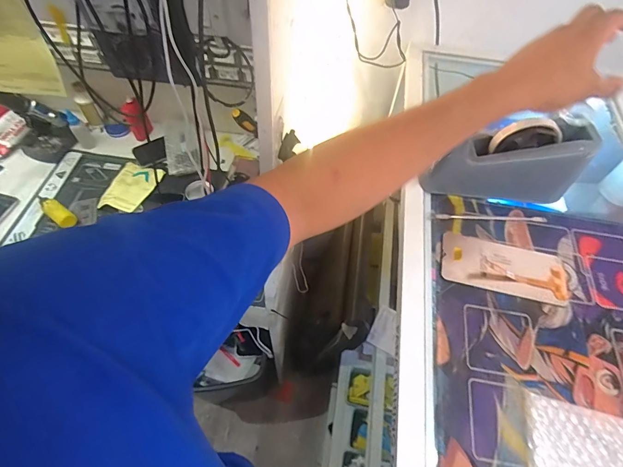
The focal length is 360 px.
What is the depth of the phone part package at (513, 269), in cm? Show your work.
Endpoints: (441, 255), (568, 284)
Physical size ≈ 16.5 cm
Size in pixels = sqrt((568 - 441)^2 + (284 - 255)^2) = 130 px
Distance from the camera = focal length * physical size / size in pixels = 360 * 16.5 / 130 = 45.7 cm
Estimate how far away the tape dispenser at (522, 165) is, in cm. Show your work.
Endpoints: (419, 180), (601, 147)
Physical size ≈ 25.2 cm
Size in pixels = sqrt((601 - 419)^2 + (180 - 147)^2) = 185 px
Distance from the camera = focal length * physical size / size in pixels = 360 * 25.2 / 185 = 49.0 cm
